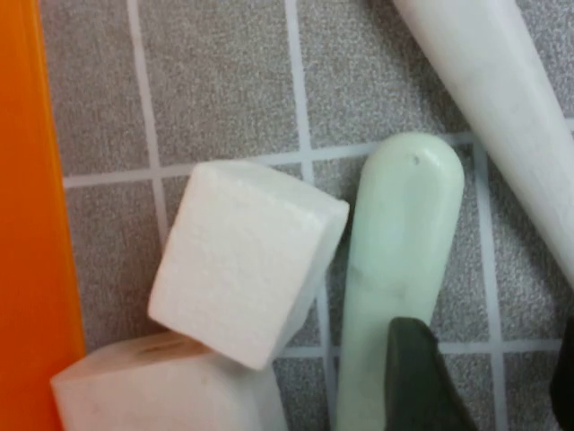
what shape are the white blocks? roughly cubes
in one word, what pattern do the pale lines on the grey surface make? grid
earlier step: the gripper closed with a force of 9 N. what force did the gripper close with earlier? 9 N
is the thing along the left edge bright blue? no, the thing along the left edge is bright orange.
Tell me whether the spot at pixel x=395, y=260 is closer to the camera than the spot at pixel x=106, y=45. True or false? True
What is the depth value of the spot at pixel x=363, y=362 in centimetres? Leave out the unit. 13.1
